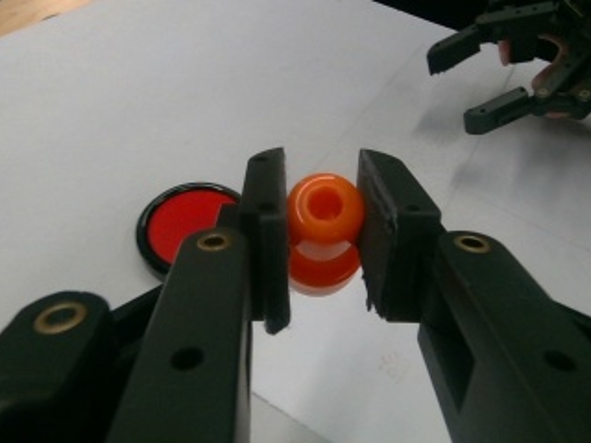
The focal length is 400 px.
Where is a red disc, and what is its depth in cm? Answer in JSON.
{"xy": [181, 222], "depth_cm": 22.7}
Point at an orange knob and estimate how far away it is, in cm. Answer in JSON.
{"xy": [324, 229], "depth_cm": 10.2}
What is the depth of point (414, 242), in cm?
8.4
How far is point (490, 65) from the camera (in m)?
0.410
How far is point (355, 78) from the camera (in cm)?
36.3
